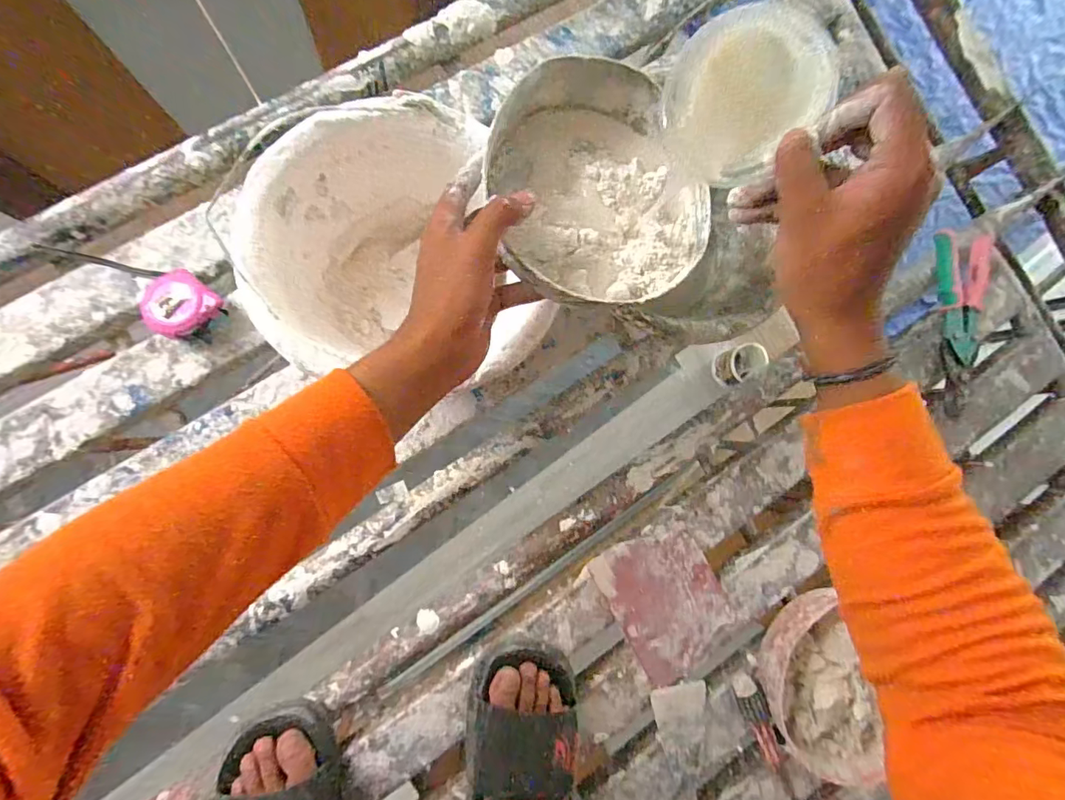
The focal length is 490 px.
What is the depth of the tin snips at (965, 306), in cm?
65.6
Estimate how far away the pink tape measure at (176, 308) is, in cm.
50.8
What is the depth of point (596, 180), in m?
0.340
